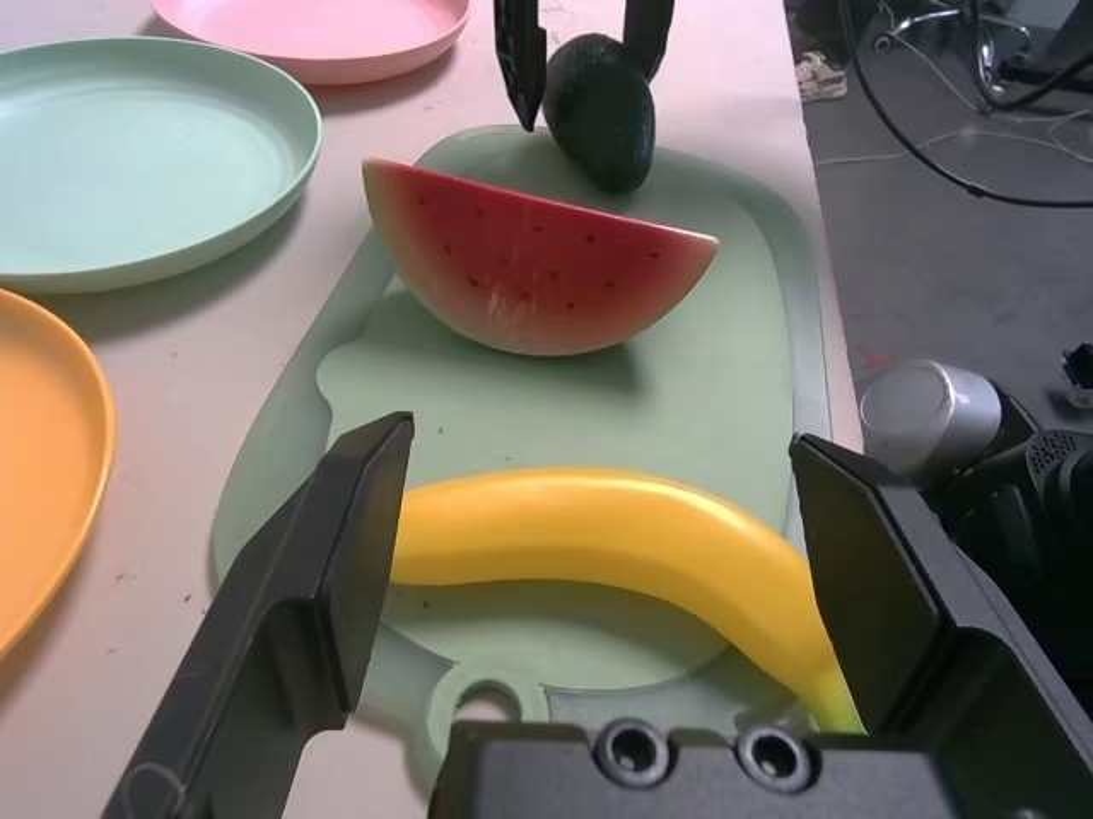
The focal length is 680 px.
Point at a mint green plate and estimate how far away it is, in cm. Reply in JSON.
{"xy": [154, 152], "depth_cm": 33.7}
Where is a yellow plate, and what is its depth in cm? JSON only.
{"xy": [55, 393], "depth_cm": 24.3}
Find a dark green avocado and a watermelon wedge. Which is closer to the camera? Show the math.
Dark green avocado: pixel (598, 101), depth ≈ 34.2 cm
Watermelon wedge: pixel (525, 273), depth ≈ 25.0 cm
Comparison: 25.0 < 34.2
Closer: watermelon wedge
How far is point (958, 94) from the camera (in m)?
2.253
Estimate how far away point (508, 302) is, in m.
0.257
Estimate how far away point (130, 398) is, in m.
0.252
